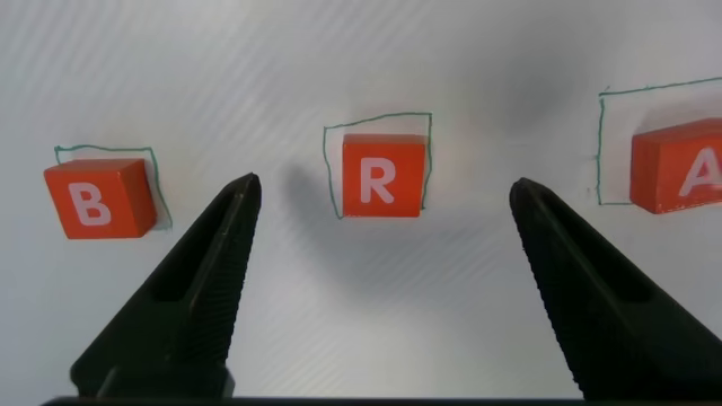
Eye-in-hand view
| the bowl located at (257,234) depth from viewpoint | Not visible. |
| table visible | True. |
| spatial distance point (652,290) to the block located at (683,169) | 83mm. |
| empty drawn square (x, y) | Not found. |
